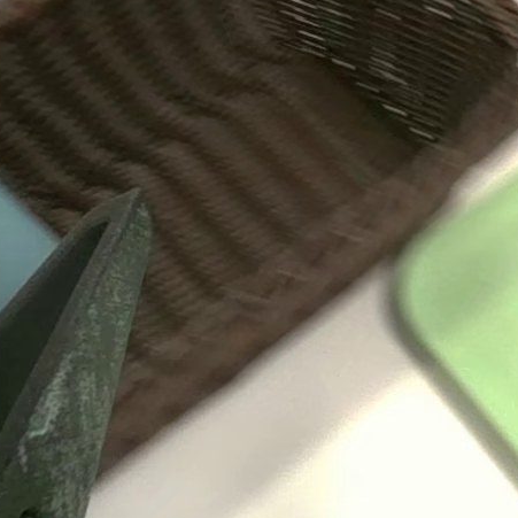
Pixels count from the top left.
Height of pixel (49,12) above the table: 10.1 cm
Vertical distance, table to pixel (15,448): 23.6 cm
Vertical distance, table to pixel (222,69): 2.6 cm
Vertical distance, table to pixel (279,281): 10.0 cm
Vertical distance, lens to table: 30.2 cm
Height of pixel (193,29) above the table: 5.5 cm
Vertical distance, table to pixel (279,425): 0.0 cm
